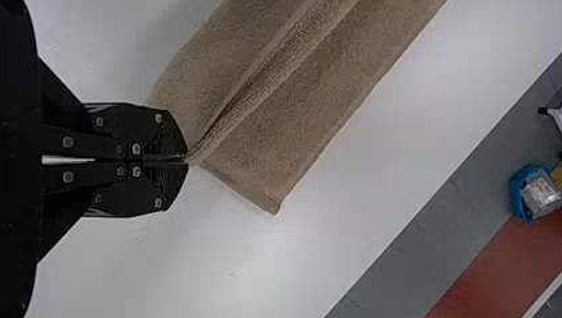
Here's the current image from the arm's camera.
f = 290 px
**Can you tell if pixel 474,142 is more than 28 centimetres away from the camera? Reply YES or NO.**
YES.

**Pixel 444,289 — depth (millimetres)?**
Looks like 1721 millimetres.

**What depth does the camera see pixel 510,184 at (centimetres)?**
164.5 centimetres.

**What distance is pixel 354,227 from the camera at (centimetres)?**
38.9 centimetres from the camera.

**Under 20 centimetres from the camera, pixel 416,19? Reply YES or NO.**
NO.

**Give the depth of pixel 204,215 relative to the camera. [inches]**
Depth: 12.8 inches.

